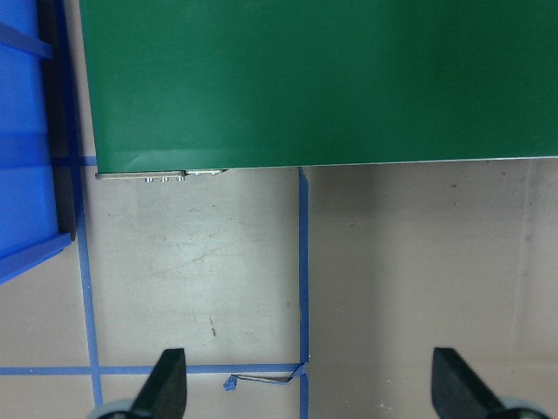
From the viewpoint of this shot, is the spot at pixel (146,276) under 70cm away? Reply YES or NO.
YES

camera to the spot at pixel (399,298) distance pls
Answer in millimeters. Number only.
451

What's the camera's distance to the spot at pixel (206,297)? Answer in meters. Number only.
0.451

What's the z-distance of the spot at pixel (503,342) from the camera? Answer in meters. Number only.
0.460

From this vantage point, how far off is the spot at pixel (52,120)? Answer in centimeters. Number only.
41.7

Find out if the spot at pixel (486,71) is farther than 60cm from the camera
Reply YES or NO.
NO

